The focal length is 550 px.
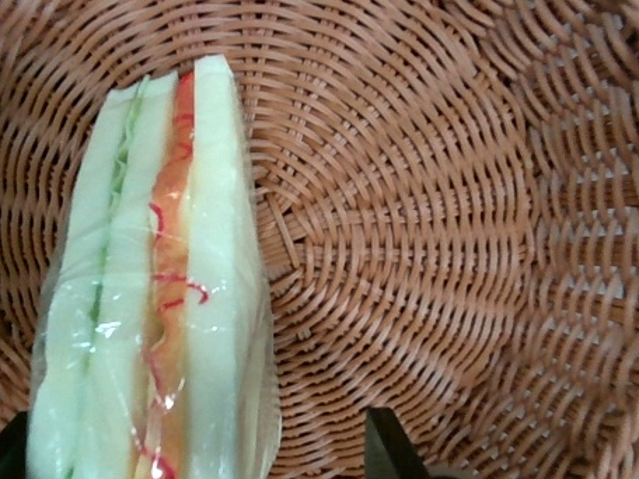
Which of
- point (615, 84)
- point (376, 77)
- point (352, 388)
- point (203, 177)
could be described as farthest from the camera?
point (352, 388)

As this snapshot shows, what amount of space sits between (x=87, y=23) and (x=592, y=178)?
0.611 ft

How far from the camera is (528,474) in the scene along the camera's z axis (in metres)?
0.197

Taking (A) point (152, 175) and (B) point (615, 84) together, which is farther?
(B) point (615, 84)

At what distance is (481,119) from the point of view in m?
0.199

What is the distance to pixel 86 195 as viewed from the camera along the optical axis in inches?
6.08

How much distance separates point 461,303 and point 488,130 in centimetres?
6.4

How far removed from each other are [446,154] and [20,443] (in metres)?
0.162

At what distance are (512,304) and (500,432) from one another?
4.9cm

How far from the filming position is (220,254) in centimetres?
14.0

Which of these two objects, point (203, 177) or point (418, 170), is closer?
point (203, 177)

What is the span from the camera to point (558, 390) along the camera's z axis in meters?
0.200

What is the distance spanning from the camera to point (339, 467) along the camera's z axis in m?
0.230

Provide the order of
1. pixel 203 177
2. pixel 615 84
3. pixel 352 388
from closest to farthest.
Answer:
pixel 203 177, pixel 615 84, pixel 352 388

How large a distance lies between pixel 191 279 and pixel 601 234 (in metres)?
0.140

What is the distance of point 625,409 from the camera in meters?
0.180

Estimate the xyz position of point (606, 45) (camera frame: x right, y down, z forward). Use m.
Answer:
(0.084, -0.057, 0.168)

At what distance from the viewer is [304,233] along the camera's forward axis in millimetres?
206

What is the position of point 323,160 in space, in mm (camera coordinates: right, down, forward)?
(1, -29, 201)

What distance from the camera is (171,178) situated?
5.96 inches

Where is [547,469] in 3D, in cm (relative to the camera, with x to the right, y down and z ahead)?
(7.8, 8.0, 19.3)

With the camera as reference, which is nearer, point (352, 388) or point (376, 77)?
point (376, 77)

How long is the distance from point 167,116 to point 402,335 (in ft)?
0.387
